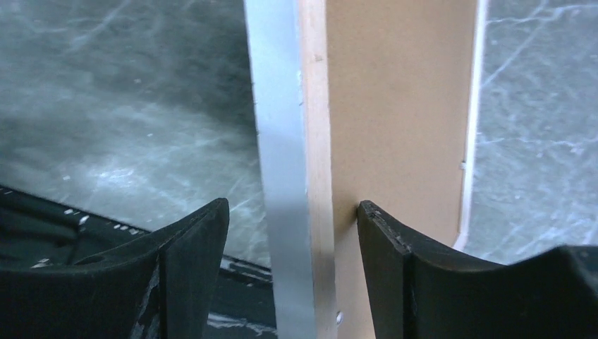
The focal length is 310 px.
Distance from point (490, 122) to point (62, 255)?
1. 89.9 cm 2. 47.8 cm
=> 2.
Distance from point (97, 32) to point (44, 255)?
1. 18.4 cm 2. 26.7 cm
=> 1.
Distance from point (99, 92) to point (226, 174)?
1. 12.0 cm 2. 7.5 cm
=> 1.
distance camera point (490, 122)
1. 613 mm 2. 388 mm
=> 2.
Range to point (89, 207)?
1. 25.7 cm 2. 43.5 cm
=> 1.
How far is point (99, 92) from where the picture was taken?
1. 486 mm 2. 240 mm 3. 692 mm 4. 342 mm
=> 2.
